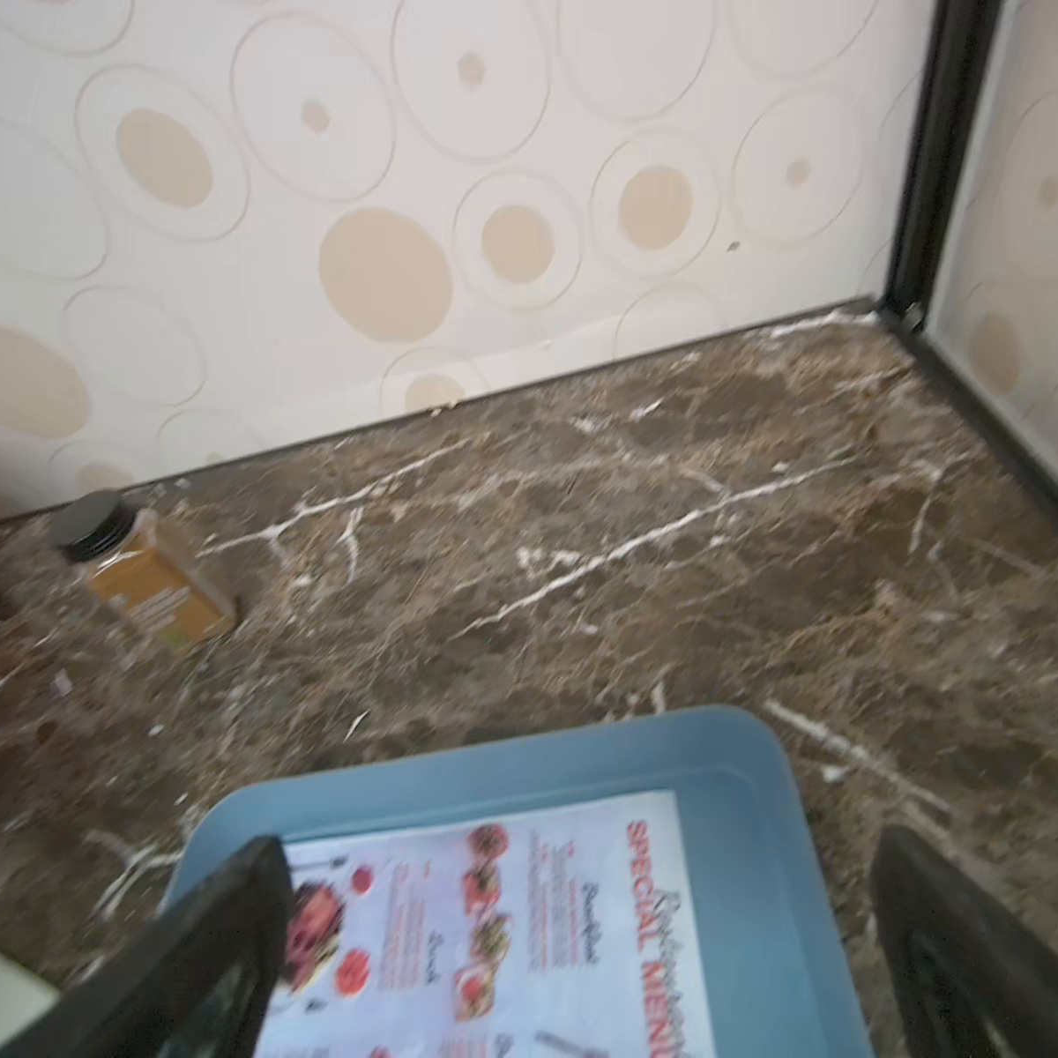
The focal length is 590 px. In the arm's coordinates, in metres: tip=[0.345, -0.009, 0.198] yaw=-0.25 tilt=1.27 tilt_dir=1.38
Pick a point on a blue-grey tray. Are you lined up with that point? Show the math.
Blue-grey tray: at (745, 761)
Spot straight below the gripper: (674, 1047)
Error right in the picture ~ 0.044 m
Error up in the picture ~ 0.092 m
Picture right, in the arm's axes = (cos(yaw), sin(yaw)) = (cos(-0.25), sin(-0.25)) = (0.969, -0.247)
Picture up, in the arm's axes = (-sin(yaw), cos(yaw)) = (0.247, 0.969)
Move = error right * picture right + error up * picture up = 0.044 * (0.969, -0.247) + 0.092 * (0.247, 0.969) = (0.065, 0.078) m
New position = tip + move = (0.345, -0.009) + (0.065, 0.078) = (0.410, 0.069) m
Length of the move = sqrt(0.065**2 + 0.078**2) = 0.102 m
Lined up (within 0.02 m)? 0.102 >= 0.02, so no
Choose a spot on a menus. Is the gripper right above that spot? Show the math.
Menus: at (525, 925)
Spot straight below the gripper: (674, 1047)
Error right in the picture ~ -0.059 m
Error up in the picture ~ 0.039 m
Picture right, in the arm's axes = (cos(yaw), sin(yaw)) = (cos(-0.25), sin(-0.25)) = (0.969, -0.247)
Picture up, in the arm's axes = (-sin(yaw), cos(yaw)) = (0.247, 0.969)
Move = error right * picture right + error up * picture up = -0.059 * (0.969, -0.247) + 0.039 * (0.247, 0.969) = (-0.048, 0.052) m
New position = tip + move = (0.345, -0.009) + (-0.048, 0.052) = (0.297, 0.043) m
Length of the move = sqrt((-0.048)**2 + 0.052**2) = 0.071 m
Lined up (within 0.02 m)? 0.071 >= 0.02, so no
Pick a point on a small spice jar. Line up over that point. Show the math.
Small spice jar: at (148, 577)
Spot straight below the gripper: (674, 1047)
Error right in the picture ~ -0.283 m
Error up in the picture ~ 0.198 m
Picture right, in the arm's axes = (cos(yaw), sin(yaw)) = (cos(-0.25), sin(-0.25)) = (0.969, -0.247)
Picture up, in the arm's axes = (-sin(yaw), cos(yaw)) = (0.247, 0.969)
Move = error right * picture right + error up * picture up = -0.283 * (0.969, -0.247) + 0.198 * (0.247, 0.969) = (-0.225, 0.262) m
New position = tip + move = (0.345, -0.009) + (-0.225, 0.262) = (0.120, 0.253) m
Length of the move = sqrt((-0.225)**2 + 0.262**2) = 0.345 m
Already lined up (within 0.02 m)? 0.345 >= 0.02, so no
